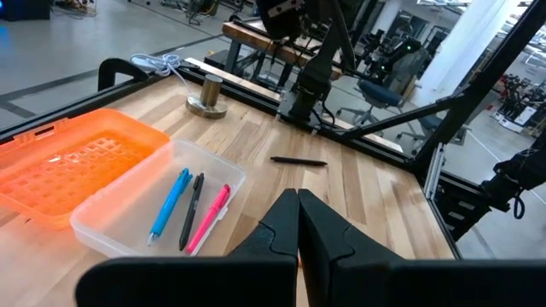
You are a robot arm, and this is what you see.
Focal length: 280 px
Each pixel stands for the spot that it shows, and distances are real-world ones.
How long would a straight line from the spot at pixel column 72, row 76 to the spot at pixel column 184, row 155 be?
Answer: 251.2 cm
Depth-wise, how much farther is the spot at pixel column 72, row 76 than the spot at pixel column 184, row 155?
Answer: 185.0 cm
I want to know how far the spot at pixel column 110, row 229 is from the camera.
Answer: 32.2 cm
